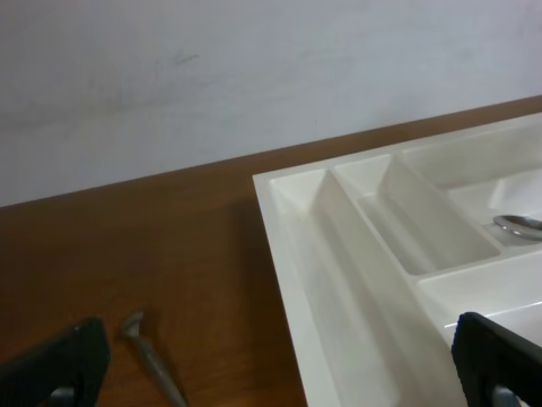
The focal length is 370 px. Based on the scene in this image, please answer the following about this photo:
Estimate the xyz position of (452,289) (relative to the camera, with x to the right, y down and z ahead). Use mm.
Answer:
(135, 64, 267)

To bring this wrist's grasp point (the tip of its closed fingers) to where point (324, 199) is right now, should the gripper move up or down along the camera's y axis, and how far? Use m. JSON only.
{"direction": "up", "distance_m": 0.039}

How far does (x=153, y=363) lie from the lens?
29.3 centimetres

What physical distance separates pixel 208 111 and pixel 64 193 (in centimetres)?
27.0

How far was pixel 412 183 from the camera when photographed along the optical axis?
39.6 centimetres

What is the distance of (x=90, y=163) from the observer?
587 millimetres

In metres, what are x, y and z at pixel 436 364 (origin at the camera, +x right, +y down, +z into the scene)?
(0.107, 0.104, 0.231)

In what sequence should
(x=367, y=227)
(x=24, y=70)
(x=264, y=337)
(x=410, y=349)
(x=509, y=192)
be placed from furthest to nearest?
(x=24, y=70), (x=509, y=192), (x=367, y=227), (x=264, y=337), (x=410, y=349)

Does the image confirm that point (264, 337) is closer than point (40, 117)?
Yes

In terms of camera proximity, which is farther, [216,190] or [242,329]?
[216,190]

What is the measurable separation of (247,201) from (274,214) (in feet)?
0.424

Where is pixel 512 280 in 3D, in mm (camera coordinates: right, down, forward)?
(184, 59, 271)

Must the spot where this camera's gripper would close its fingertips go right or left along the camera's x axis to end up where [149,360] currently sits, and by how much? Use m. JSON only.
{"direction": "left", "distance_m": 0.100}

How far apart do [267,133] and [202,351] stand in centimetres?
39.4

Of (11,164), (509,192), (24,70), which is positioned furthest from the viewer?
(11,164)

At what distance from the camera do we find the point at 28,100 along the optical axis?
1.742ft

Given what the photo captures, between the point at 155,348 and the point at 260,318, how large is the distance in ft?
0.302

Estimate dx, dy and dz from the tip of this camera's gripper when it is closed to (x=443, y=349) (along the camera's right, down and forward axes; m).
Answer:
(0.105, 0.057, 0.128)

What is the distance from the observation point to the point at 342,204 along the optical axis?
1.317ft

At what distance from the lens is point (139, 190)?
22.52 inches

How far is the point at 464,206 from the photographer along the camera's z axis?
359 mm

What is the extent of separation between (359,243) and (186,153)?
36.0cm

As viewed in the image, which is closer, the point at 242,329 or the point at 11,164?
the point at 242,329

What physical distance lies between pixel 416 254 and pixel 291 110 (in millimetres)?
336

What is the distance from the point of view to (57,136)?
22.04 inches

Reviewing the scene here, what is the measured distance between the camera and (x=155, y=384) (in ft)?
0.927

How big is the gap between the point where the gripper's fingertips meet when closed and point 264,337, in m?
0.222
